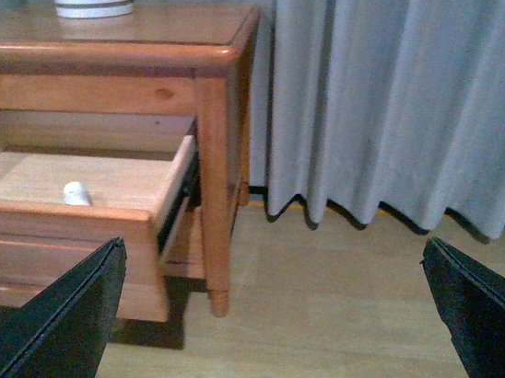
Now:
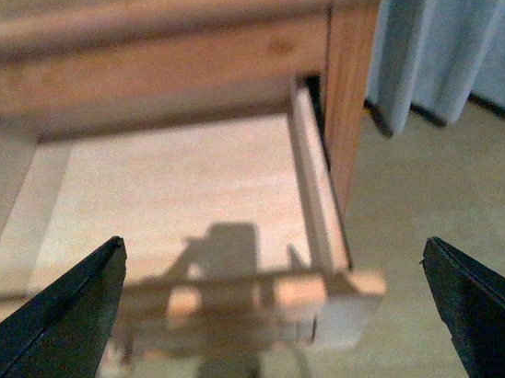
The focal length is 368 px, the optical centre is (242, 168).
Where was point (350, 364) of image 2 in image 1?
out of view
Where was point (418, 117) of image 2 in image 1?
[412, 228]
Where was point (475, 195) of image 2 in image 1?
hidden
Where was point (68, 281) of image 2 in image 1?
on the gripper
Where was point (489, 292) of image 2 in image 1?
on the gripper
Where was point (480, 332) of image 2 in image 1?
on the gripper
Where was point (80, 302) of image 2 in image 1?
on the gripper
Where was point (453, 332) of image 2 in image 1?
on the gripper
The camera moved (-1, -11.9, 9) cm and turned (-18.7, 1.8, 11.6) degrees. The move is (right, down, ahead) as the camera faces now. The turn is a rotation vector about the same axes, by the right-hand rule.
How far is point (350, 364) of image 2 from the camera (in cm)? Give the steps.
In image 1: out of view, so can't triangulate
Estimated depth: about 54.0 cm
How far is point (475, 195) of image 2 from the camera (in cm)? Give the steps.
In image 1: hidden, so can't triangulate
Estimated depth: about 68.9 cm
